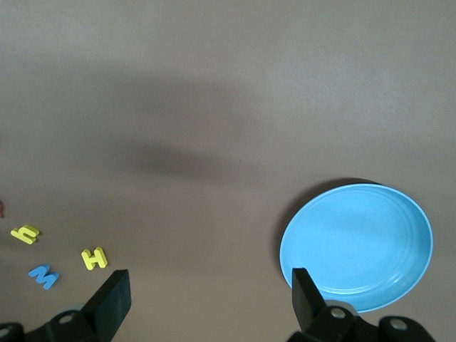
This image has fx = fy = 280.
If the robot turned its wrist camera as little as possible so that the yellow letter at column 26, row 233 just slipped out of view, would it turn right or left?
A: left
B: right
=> B
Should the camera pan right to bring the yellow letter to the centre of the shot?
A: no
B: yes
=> A
